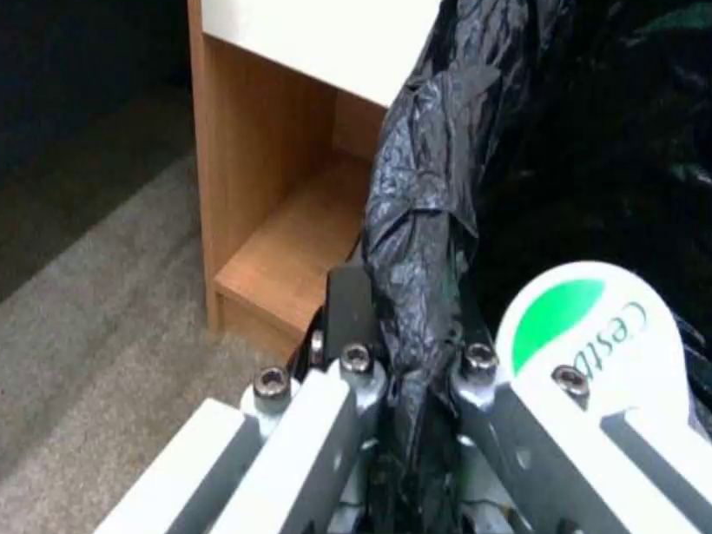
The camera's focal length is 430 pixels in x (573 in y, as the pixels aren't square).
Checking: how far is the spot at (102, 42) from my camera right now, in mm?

396 millimeters

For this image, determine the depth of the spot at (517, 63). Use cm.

11.1 centimeters

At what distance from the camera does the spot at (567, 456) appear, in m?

0.071 meters

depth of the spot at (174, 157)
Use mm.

739 millimeters

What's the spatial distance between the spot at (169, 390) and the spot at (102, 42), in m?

0.280 meters

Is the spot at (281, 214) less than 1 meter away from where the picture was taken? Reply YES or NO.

YES

